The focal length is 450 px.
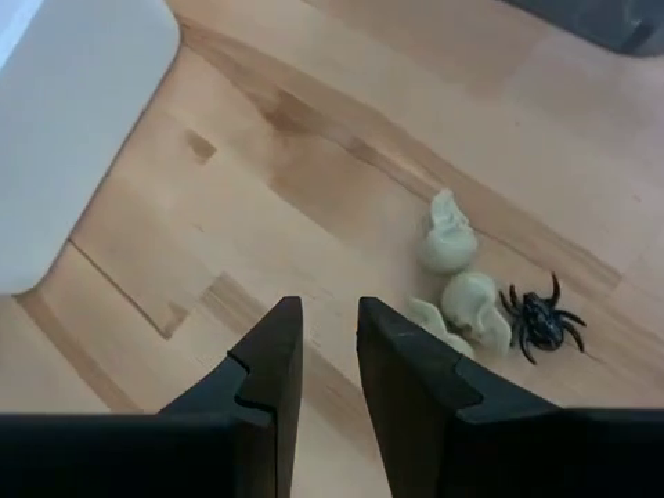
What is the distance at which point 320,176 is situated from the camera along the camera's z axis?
21.1 cm

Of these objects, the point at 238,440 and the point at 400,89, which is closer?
the point at 238,440

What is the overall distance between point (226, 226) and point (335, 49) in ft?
0.336

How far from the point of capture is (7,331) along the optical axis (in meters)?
0.225

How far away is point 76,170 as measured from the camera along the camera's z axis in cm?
21.0

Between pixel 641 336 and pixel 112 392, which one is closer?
pixel 641 336

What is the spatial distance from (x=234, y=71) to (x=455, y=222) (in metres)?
0.138

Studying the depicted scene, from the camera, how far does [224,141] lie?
223mm

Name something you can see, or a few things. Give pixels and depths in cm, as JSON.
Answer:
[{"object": "black spider", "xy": [541, 321], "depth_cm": 17.9}]

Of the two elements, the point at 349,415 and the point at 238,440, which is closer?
the point at 238,440

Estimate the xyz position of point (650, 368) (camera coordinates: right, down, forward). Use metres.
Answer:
(0.116, 0.044, 0.173)

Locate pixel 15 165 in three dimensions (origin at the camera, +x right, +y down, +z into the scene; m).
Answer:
(-0.133, -0.035, 0.178)

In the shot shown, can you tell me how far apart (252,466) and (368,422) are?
0.156 meters

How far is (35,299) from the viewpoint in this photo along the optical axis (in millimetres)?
226

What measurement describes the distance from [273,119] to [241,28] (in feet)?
0.190

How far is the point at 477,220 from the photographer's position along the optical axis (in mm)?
194

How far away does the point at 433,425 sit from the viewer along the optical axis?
0.067 meters

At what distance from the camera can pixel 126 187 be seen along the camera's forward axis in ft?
0.750
